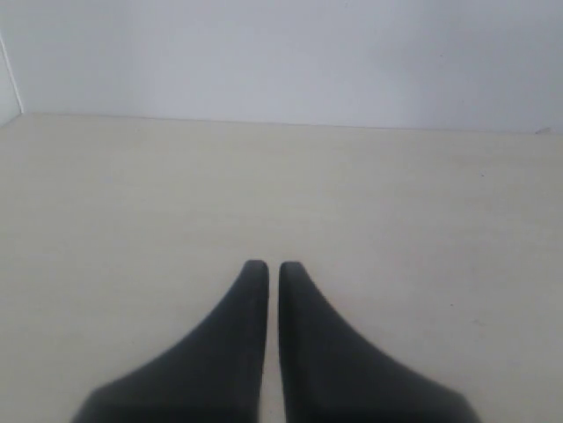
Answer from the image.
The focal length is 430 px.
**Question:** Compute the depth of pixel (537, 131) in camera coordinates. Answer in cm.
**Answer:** 66.3 centimeters

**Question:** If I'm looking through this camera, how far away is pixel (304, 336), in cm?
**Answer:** 7.8 centimeters

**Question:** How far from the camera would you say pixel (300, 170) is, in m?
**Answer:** 0.554 meters

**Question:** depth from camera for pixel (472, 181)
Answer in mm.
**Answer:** 538 millimeters

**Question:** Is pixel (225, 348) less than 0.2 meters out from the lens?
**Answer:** yes

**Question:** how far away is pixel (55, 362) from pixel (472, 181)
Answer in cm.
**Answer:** 47.7 centimeters

